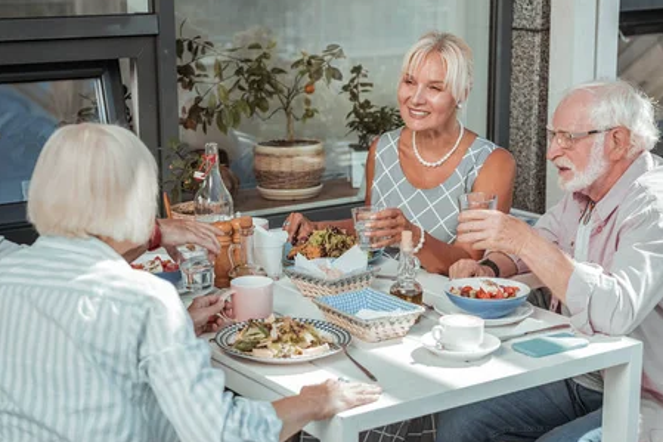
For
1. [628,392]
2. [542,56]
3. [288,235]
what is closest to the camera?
[628,392]

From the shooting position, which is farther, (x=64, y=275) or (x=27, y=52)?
(x=27, y=52)

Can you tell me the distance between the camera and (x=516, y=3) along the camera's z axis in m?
4.20

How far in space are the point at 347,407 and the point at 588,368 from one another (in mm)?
535

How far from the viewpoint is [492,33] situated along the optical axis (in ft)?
13.8

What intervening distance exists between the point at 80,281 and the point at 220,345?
1.54 ft

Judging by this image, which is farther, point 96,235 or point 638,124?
point 638,124

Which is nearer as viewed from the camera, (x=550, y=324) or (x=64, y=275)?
(x=64, y=275)

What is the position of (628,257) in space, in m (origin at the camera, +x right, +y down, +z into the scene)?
(0.59, 0.07, 2.28)

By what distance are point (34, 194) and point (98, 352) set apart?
10.5 inches

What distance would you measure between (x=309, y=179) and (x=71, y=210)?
2235 millimetres

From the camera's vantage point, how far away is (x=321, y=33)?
3.97 m

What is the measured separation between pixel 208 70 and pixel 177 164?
23.6 inches

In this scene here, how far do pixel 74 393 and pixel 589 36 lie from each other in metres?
2.83

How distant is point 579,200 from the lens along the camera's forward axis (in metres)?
2.69

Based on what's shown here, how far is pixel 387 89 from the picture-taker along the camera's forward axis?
163 inches

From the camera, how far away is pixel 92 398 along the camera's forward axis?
1.74 m

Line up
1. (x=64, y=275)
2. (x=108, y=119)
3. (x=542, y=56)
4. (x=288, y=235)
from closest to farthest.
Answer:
1. (x=64, y=275)
2. (x=288, y=235)
3. (x=108, y=119)
4. (x=542, y=56)

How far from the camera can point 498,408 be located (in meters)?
2.50

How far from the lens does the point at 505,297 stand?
2.37m

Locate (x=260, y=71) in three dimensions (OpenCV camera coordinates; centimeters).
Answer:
(-24, -50, 386)

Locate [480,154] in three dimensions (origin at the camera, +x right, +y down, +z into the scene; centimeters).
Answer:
(40, -18, 312)

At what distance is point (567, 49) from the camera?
13.3ft
